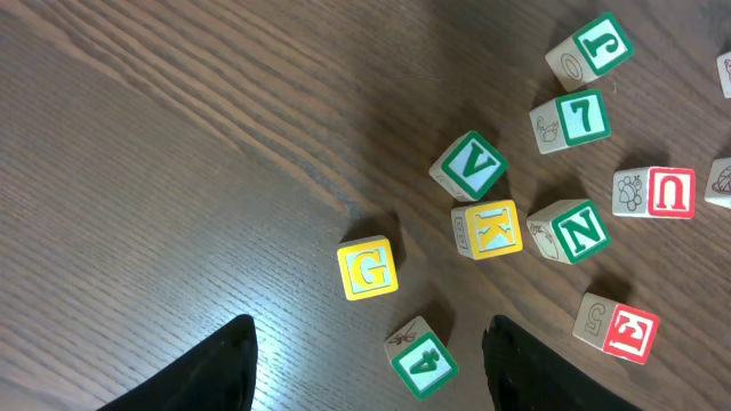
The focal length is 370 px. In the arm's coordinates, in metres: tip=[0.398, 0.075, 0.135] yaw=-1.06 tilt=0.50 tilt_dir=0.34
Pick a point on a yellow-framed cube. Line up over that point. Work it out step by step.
Yellow-framed cube: at (363, 255)
Where the gripper would land: (347, 273)
Offset right in the image ≈ 0.009 m
Offset up in the image ≈ 0.011 m
Image right, in the arm's axes = (cos(yaw), sin(yaw)) = (cos(-1.06), sin(-1.06)) = (0.489, -0.872)
Image up, in the arm's axes = (-sin(yaw), cos(yaw)) = (0.872, 0.489)
Move = offset right * image right + offset up * image up = 0.009 * (0.489, -0.872) + 0.011 * (0.872, 0.489) = (0.014, -0.002) m
Target = tip + move = (0.398, 0.075) + (0.014, -0.002) = (0.412, 0.073) m
Length of the move = sqrt(0.014^2 + (-0.002)^2) = 0.014 m
Lined up before moving (within 0.02 m)? 0.014 < 0.02, so yes
